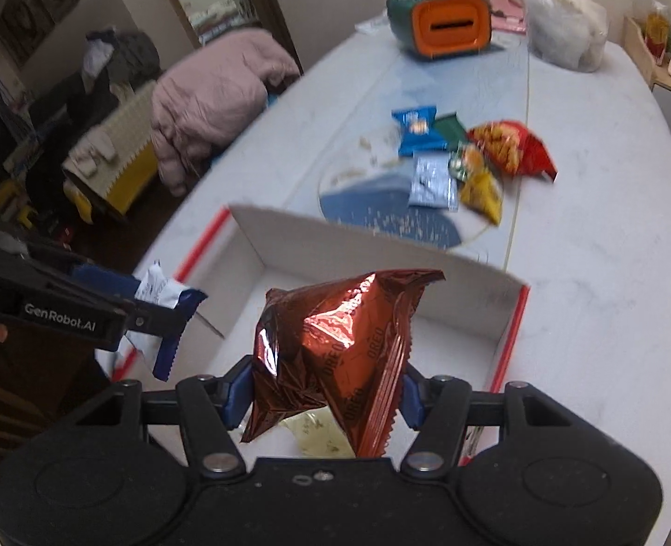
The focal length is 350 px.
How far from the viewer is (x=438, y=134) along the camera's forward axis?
1.451 ft

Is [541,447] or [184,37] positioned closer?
[541,447]

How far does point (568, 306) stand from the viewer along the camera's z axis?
0.29m

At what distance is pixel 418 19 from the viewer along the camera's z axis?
51.9cm

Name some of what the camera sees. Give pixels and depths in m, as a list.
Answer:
- crinkled copper foil Oreo packet (336, 351): 0.110 m

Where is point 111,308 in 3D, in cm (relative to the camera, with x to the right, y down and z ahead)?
(-10.0, 1.5, 13.2)

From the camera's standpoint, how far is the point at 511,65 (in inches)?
21.91

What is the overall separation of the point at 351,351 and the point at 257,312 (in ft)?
0.93

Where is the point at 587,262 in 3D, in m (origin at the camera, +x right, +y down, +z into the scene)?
(0.280, -0.013, 0.312)

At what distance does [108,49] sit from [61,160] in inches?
27.92

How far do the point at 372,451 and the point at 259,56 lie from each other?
1.25m

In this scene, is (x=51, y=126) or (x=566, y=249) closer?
(x=566, y=249)

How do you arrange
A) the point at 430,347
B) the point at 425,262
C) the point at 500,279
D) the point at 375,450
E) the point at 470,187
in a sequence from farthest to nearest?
the point at 470,187, the point at 430,347, the point at 425,262, the point at 500,279, the point at 375,450

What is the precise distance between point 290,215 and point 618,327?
0.35m

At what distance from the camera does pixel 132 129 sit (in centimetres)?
154.3

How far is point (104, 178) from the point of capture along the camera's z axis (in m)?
1.48

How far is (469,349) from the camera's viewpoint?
29.9 centimetres

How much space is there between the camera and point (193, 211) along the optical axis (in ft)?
1.66
